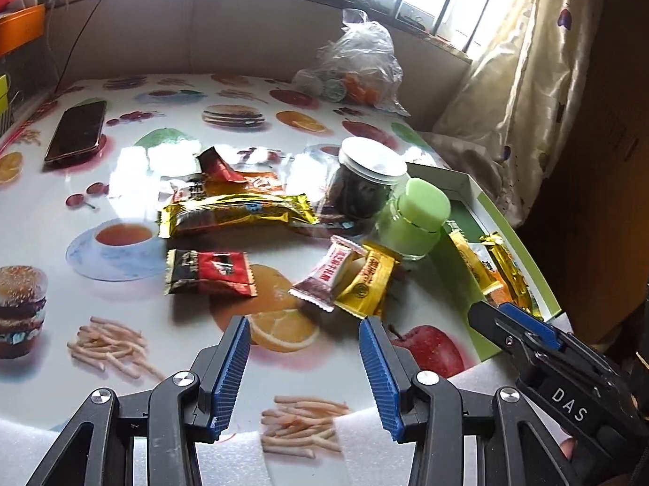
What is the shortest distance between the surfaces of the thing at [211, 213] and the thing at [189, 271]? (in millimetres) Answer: About 18 mm
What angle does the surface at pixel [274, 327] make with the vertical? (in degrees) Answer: About 90°
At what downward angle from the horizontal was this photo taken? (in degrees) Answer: About 44°
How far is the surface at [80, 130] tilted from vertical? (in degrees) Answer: About 89°
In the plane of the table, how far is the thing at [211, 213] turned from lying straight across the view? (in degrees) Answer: About 22°
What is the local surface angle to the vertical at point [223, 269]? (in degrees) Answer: About 62°
